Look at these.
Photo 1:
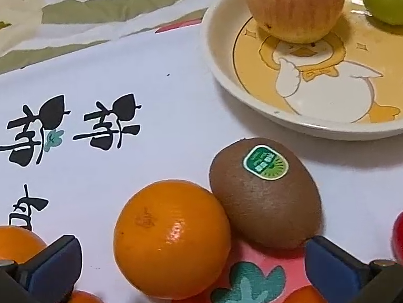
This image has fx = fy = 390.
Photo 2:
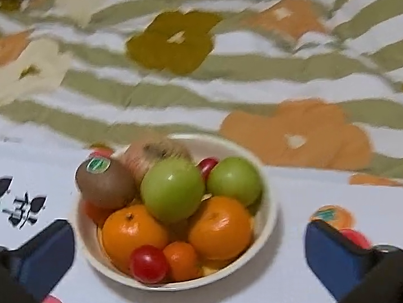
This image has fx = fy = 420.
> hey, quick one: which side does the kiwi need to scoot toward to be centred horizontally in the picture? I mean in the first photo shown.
Left
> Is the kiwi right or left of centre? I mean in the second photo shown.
Left
